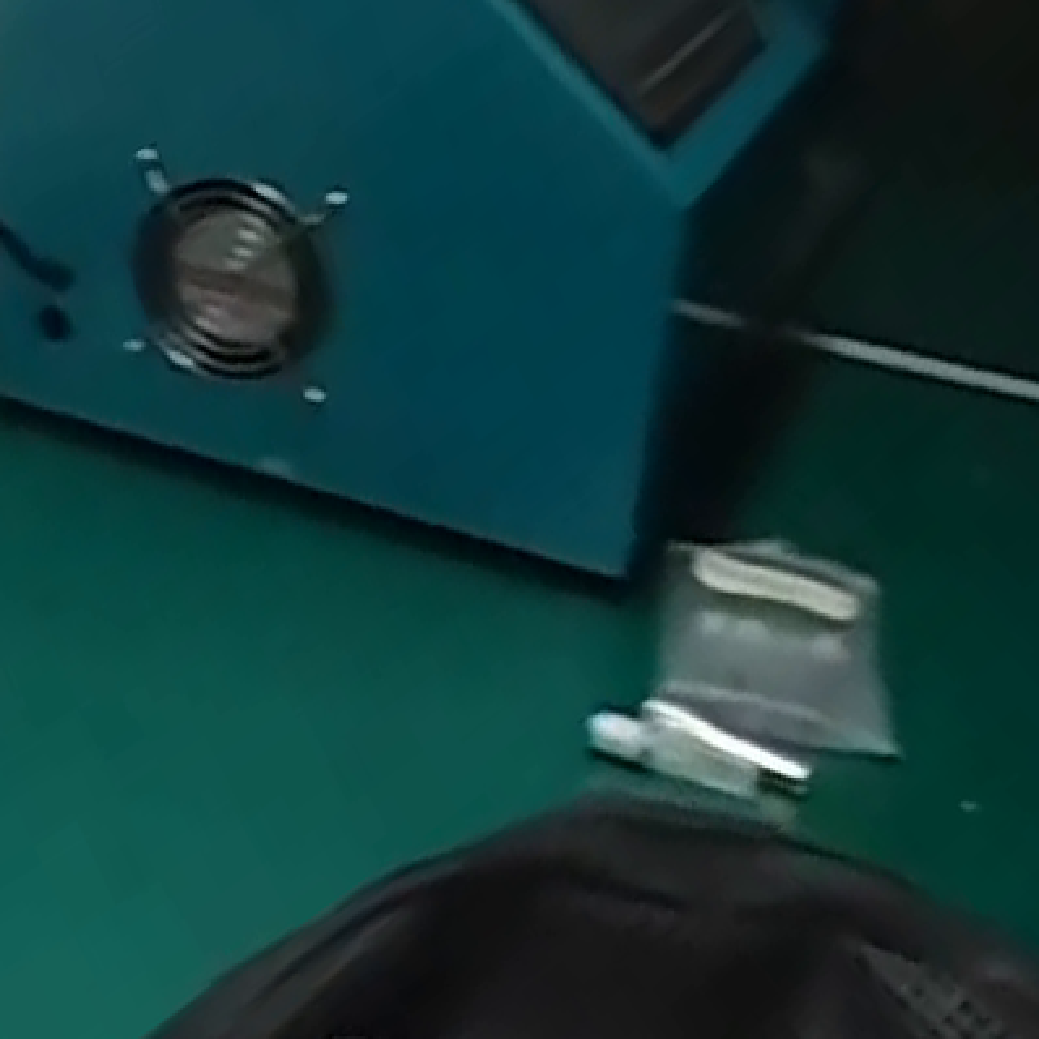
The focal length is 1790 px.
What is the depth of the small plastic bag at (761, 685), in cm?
64.0
